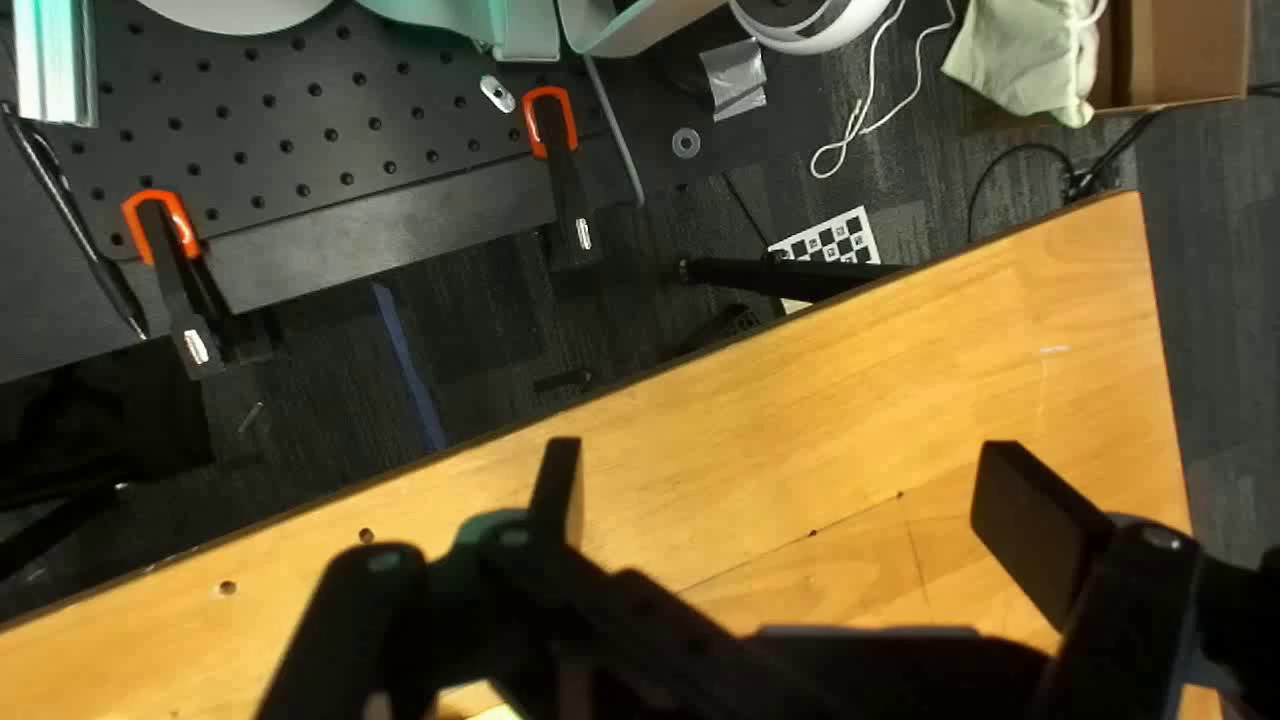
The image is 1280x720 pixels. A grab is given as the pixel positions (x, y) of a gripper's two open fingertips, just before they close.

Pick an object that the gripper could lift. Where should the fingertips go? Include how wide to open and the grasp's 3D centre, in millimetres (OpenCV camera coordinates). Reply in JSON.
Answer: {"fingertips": [[155, 292], [219, 275]], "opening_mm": 37, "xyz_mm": [-271, -48, 437]}

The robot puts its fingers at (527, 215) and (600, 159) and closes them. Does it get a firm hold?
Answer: Yes

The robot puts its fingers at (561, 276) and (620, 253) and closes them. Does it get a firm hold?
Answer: No

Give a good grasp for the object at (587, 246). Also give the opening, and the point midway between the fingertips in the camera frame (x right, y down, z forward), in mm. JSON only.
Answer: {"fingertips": [[533, 185], [591, 171]], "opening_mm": 39, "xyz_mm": [-53, -122, 480]}

